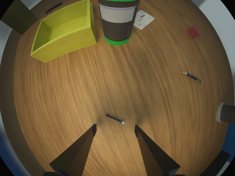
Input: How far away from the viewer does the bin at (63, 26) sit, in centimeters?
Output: Close to 16.4 cm.
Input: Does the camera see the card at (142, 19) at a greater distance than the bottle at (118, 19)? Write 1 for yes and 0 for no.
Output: 1
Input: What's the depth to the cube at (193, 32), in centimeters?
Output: Somewhere near 15.6 cm.
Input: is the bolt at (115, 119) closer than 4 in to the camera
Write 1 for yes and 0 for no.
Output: 0
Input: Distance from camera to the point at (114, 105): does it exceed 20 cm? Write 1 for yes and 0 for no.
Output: 0
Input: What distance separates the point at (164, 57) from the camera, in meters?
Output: Somewhere near 0.167 m.
